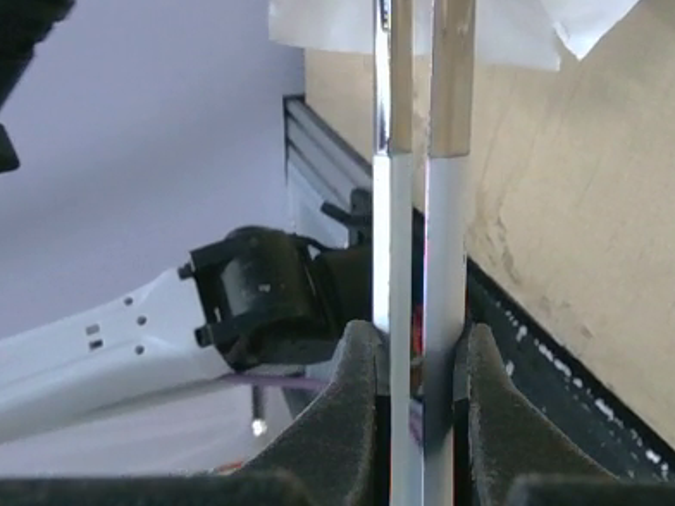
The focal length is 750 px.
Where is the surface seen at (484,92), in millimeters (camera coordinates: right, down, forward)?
(84, -91, 413)

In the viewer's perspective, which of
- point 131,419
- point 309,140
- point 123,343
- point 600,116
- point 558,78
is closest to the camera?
point 600,116

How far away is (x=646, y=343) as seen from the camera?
32.0cm

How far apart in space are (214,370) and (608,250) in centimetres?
25.7

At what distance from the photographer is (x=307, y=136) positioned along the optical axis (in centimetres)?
73.0

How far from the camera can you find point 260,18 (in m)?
0.72

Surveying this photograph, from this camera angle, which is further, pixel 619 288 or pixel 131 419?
pixel 131 419

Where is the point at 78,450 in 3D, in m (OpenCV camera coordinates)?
(-0.314, 0.243, 0.957)

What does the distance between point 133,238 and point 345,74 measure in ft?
0.98

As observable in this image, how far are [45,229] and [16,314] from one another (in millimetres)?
96

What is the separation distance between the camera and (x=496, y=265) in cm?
43.4

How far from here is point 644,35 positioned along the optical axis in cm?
28.7

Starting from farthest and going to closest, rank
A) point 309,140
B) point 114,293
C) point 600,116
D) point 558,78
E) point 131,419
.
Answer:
point 131,419
point 114,293
point 309,140
point 558,78
point 600,116

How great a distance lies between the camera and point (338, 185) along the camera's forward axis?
668mm

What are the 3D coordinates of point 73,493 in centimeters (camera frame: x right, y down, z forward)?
(-1.2, 1.1, 3.6)

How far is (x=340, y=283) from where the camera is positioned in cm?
50.5

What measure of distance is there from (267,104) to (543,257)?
44.6 cm

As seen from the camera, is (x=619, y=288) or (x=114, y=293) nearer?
(x=619, y=288)

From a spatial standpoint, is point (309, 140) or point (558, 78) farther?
point (309, 140)

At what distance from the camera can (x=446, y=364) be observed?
0.12m

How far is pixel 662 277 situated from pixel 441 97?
22.1cm

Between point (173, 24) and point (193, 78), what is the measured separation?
0.05 m

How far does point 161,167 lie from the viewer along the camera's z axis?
75.9 cm
